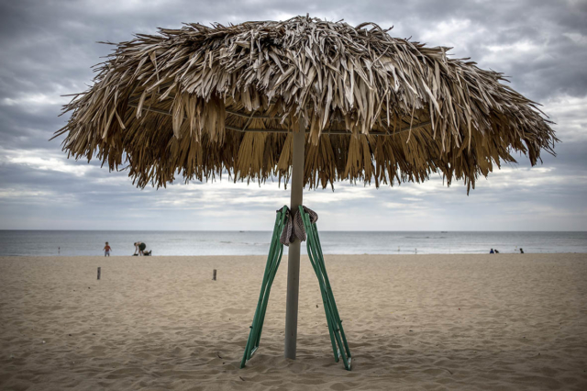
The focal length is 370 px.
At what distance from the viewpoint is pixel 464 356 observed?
3377 mm

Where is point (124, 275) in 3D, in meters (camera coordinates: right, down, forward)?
(-4.29, 2.03, 9.48)

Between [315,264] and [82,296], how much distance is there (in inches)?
221

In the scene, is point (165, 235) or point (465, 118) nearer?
point (465, 118)

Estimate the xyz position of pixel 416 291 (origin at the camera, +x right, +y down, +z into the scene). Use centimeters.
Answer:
(243, 188, 736)

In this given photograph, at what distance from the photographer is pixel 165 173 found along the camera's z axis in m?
3.76

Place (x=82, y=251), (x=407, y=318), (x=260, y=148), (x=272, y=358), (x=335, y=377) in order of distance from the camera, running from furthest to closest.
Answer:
(x=82, y=251) → (x=407, y=318) → (x=260, y=148) → (x=272, y=358) → (x=335, y=377)

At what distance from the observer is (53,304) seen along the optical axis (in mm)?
5727

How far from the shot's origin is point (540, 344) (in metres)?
3.74

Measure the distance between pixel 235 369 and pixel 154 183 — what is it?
1958mm

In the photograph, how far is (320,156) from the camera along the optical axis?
395 cm

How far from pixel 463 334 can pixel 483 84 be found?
3001mm

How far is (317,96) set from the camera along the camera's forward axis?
6.94 feet

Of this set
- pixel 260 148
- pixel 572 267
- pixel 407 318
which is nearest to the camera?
pixel 260 148

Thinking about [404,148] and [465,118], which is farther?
[404,148]

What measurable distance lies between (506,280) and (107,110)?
29.9 ft

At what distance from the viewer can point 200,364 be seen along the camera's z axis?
311cm

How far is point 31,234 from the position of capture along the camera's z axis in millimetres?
73000

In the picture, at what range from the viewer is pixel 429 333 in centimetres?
428

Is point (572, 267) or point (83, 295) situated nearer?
point (83, 295)

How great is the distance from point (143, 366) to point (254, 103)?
237 centimetres

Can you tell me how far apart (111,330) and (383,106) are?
3903 mm

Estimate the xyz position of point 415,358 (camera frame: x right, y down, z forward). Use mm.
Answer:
(1073, 1437, 3305)
